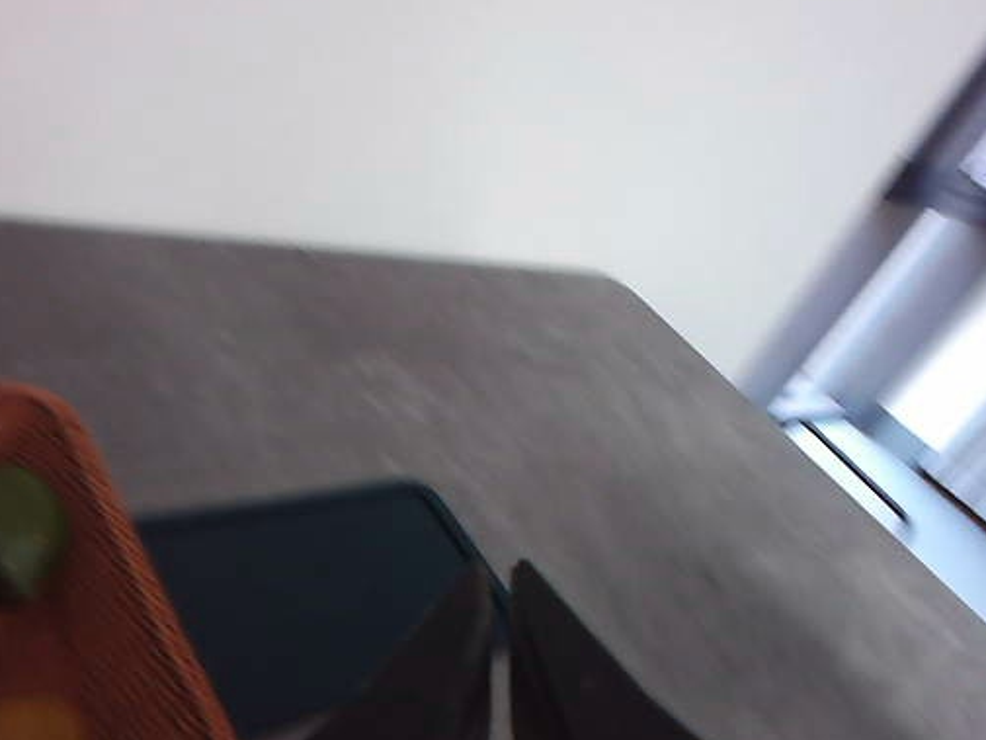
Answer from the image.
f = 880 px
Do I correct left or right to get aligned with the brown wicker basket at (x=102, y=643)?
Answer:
Left.
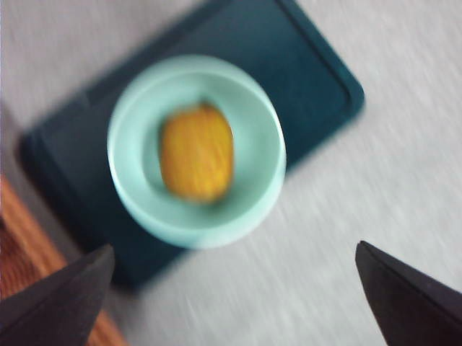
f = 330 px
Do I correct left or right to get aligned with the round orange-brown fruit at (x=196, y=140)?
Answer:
Left.
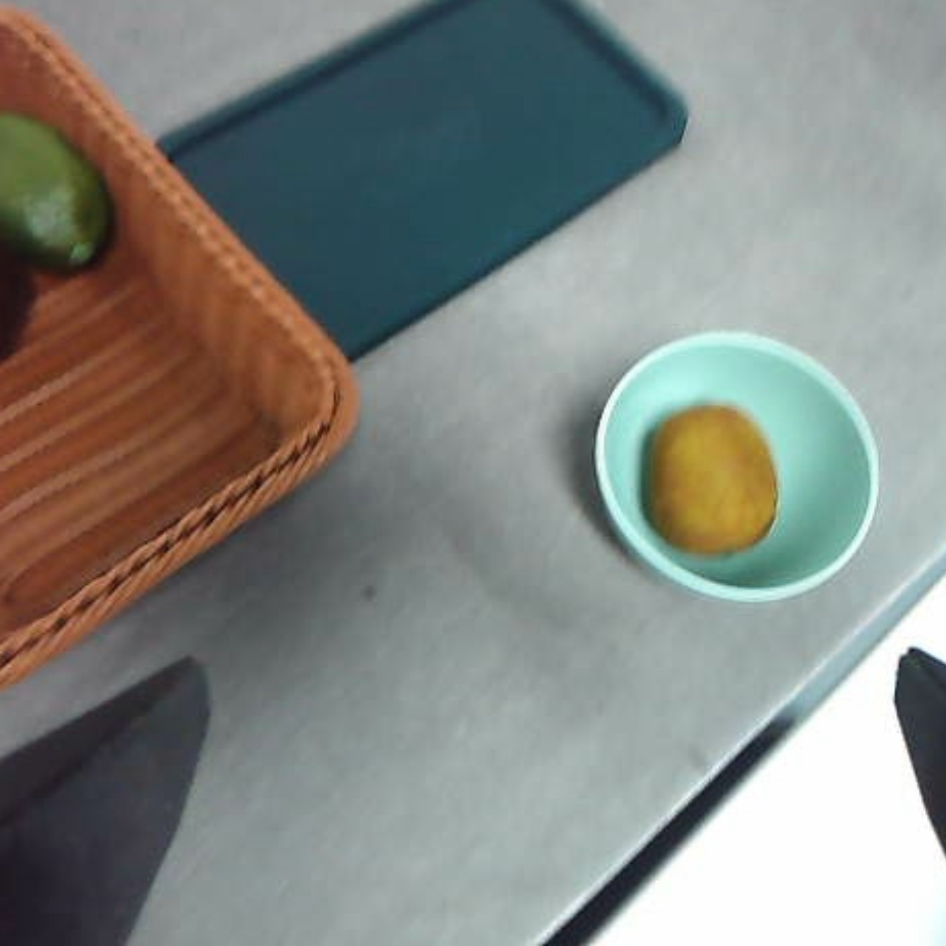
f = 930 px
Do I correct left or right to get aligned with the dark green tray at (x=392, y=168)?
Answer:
Left.
